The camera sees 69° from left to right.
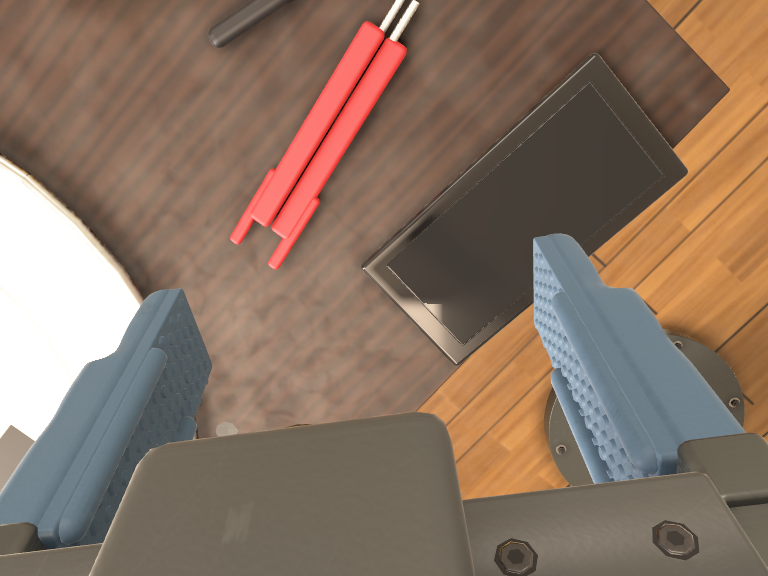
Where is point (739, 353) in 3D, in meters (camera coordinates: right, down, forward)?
(0.876, 0.161, 1.389)

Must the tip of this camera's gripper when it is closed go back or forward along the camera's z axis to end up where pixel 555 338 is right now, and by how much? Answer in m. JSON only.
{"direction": "back", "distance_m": 0.021}

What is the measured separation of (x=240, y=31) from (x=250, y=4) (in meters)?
0.023

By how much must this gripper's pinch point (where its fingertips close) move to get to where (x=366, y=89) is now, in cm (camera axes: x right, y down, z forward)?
(-0.9, -17.6, 32.9)

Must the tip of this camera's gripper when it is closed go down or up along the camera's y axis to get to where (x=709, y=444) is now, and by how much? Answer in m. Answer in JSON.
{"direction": "down", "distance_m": 0.018}

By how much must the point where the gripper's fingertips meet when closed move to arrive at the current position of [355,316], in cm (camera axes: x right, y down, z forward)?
(-2.2, 2.3, 39.4)

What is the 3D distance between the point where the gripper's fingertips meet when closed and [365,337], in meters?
0.402

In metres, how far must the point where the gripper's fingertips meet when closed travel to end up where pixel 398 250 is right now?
0.369

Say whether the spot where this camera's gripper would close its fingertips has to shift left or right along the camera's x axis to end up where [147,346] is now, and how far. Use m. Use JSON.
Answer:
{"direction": "left", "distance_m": 0.049}

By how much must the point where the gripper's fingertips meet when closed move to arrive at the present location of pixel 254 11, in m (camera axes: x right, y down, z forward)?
(-0.102, -0.235, 0.311)

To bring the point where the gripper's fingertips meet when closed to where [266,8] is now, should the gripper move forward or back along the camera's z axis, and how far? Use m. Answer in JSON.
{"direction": "forward", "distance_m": 0.311}

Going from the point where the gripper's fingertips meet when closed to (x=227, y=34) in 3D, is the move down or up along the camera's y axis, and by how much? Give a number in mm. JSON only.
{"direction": "up", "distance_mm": 218}

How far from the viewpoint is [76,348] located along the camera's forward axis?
551 mm

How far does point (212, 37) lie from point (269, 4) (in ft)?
0.182

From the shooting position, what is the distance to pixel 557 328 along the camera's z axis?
13.6cm

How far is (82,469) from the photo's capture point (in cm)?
10.0

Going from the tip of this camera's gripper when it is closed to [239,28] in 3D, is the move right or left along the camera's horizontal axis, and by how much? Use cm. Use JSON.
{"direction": "left", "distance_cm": 11.6}

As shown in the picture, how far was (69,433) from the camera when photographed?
10.7 centimetres

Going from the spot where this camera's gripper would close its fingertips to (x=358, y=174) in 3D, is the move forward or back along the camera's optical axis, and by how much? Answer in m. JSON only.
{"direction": "forward", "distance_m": 0.359}
